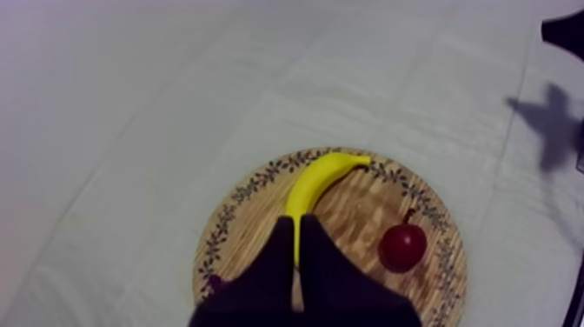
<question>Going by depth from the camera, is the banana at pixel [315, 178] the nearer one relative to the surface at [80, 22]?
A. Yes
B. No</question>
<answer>A.</answer>
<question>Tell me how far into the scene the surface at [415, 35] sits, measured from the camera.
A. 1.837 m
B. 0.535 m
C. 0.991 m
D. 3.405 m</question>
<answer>B.</answer>
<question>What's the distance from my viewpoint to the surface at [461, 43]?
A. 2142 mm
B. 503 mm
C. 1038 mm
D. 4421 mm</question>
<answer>B.</answer>
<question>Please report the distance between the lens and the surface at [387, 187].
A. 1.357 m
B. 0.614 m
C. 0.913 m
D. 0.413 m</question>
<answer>D.</answer>
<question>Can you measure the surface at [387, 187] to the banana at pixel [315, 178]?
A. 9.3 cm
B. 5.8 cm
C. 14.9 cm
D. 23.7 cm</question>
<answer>A.</answer>
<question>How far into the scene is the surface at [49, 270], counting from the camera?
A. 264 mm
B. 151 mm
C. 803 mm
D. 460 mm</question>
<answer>D.</answer>
